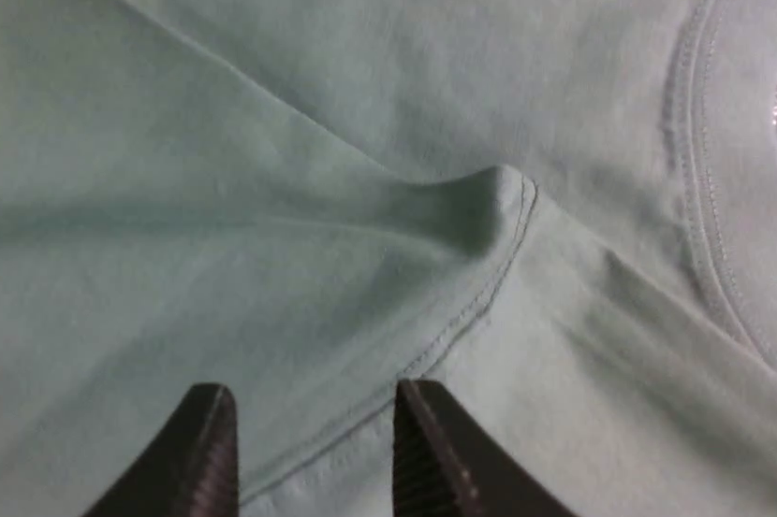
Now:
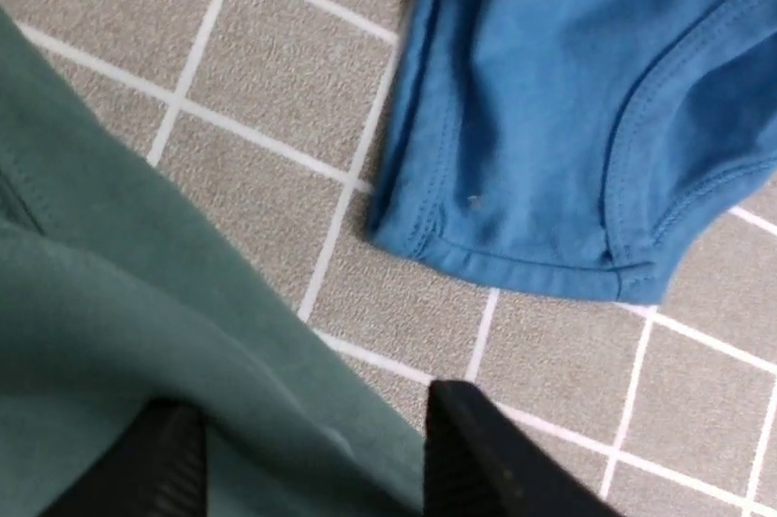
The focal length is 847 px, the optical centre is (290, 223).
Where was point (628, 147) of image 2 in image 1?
out of view
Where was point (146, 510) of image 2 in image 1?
on the gripper
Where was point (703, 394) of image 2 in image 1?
out of view
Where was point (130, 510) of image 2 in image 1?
on the gripper
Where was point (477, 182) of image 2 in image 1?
out of view
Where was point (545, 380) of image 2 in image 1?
out of view
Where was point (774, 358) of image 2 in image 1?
out of view
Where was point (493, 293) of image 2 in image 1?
out of view
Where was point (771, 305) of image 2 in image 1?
out of view
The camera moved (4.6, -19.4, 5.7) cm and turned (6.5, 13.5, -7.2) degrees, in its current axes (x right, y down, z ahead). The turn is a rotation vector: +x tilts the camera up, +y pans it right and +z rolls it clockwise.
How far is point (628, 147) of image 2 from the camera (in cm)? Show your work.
In image 1: out of view, so can't triangulate
Depth by eye ~ 23.5 cm
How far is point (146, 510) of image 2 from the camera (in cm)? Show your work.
In image 1: it moves with the camera, so can't triangulate
Depth by eye ~ 8.3 cm
